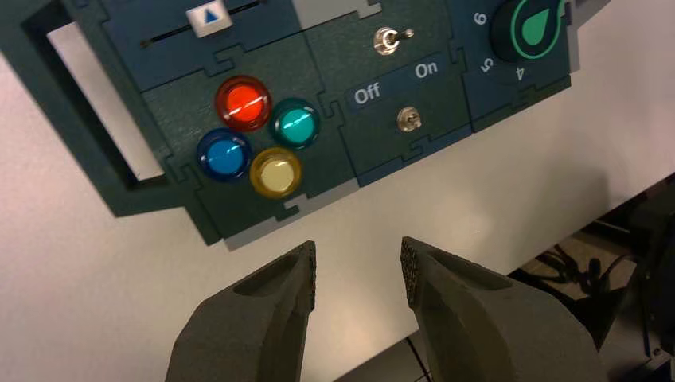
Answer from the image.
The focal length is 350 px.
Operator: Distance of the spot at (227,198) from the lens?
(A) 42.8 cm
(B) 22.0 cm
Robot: B
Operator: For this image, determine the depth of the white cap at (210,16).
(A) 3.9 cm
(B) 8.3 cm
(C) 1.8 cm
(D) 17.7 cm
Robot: D
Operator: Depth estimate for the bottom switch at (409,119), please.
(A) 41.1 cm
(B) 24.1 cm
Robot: B
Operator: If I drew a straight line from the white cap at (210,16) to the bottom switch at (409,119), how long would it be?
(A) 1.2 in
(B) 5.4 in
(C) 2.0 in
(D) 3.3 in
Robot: B
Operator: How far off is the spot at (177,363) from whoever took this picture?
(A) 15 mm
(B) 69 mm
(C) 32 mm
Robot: B
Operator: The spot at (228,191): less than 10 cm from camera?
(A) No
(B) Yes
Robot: A
